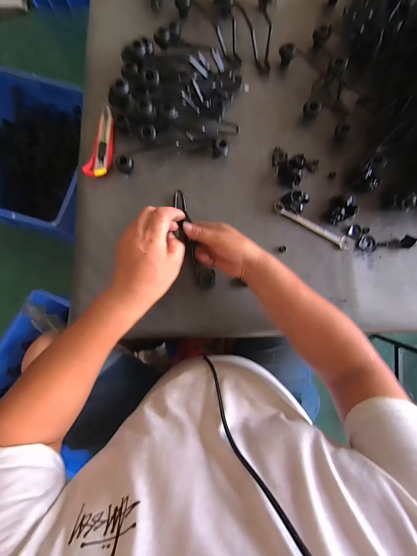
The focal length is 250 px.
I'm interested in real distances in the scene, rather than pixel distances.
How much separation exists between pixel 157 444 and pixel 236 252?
27.4 cm

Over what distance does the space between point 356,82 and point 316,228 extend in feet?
1.182

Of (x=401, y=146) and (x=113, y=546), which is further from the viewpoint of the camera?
(x=401, y=146)

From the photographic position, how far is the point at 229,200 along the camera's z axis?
498 millimetres

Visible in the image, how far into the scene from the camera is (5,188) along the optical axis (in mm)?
1033

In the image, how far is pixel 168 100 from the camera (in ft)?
1.419

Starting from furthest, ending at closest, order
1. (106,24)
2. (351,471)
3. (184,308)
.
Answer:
(106,24) → (184,308) → (351,471)

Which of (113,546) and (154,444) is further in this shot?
(154,444)

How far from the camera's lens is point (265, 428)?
294 millimetres

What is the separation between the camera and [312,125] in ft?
1.700

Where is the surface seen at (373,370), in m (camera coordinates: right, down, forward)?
(0.222, 0.125, 0.332)

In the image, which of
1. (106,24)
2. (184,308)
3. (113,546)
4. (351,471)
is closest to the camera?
(113,546)

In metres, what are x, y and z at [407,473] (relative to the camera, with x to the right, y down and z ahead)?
(0.181, 0.178, 0.225)

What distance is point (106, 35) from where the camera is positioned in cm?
51.9

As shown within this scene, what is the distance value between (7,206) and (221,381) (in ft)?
3.874

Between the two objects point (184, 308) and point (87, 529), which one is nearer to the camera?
point (87, 529)

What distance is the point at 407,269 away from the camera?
48.5 centimetres

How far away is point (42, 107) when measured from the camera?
1.022 meters

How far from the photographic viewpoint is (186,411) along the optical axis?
339 millimetres

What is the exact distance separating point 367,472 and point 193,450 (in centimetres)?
16.8

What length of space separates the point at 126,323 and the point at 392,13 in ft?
2.624

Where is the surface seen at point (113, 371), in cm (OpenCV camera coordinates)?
(-19.8, 19.4, 51.2)

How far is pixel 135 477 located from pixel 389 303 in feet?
1.677
